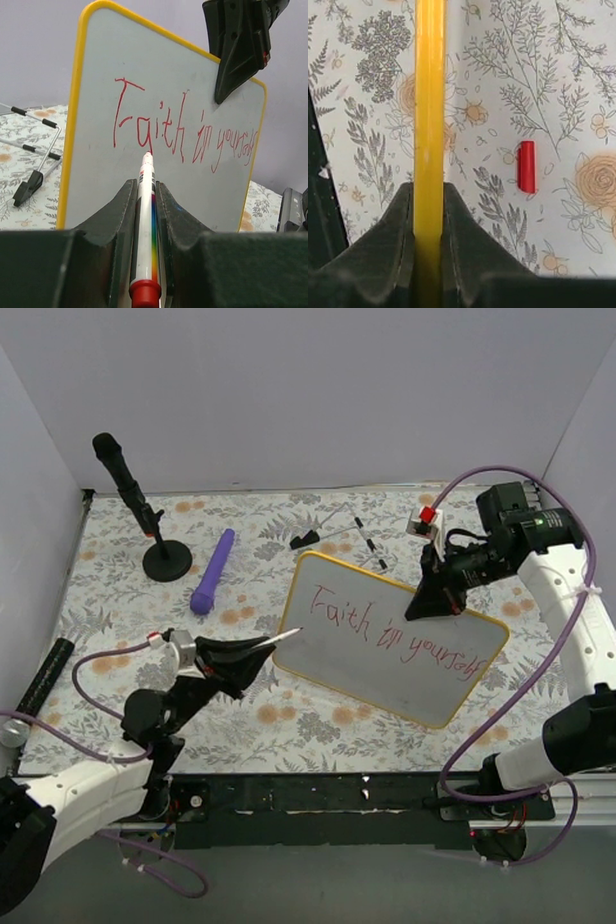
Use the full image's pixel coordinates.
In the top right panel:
The distance from the camera to the red marker cap located at column 527, row 166 is 0.37 metres.
Comparing pixel column 429, row 115 with pixel column 382, row 118, the nearer to the camera is pixel column 429, row 115.
Of pixel column 321, row 134 and pixel column 531, row 97, the camera is closer to pixel column 531, row 97.
In the real scene, the red marker cap located at column 527, row 166 and pixel column 382, row 118 are separated by 0.14 metres, point to point.
